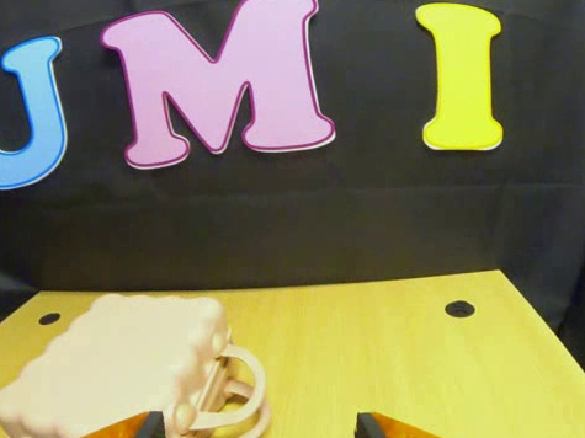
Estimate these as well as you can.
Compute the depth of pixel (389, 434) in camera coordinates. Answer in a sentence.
From the lens, pixel (389, 434) is about 11.7 cm away.
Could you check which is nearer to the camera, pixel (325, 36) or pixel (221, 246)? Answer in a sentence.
In the depth comparison of pixel (325, 36) and pixel (221, 246), the closer one is pixel (325, 36).
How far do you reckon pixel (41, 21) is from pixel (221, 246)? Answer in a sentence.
The vector from pixel (41, 21) to pixel (221, 246) has a length of 61.1 cm.
